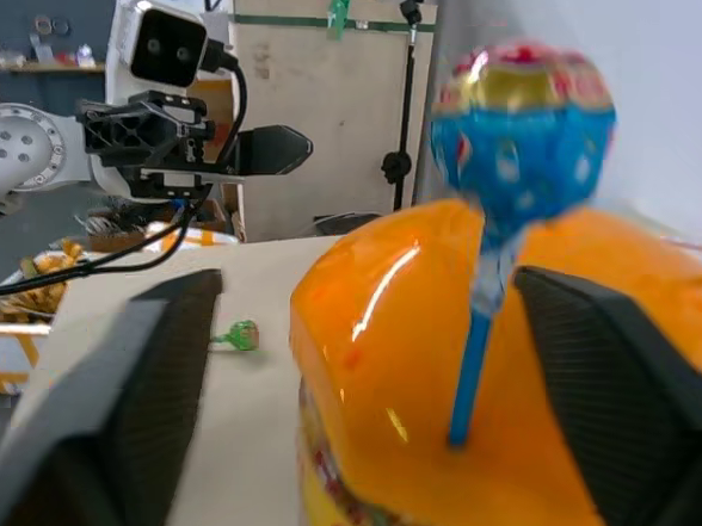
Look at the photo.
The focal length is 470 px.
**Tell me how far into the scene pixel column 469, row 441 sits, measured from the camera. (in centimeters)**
10.2 cm.

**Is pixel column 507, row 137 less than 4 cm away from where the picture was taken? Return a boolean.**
False

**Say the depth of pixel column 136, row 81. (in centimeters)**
27.0 cm.

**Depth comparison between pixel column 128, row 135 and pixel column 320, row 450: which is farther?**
Pixel column 128, row 135.

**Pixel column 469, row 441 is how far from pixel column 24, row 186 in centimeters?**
32.3 cm.

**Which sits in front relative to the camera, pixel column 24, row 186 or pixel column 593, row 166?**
Pixel column 593, row 166.

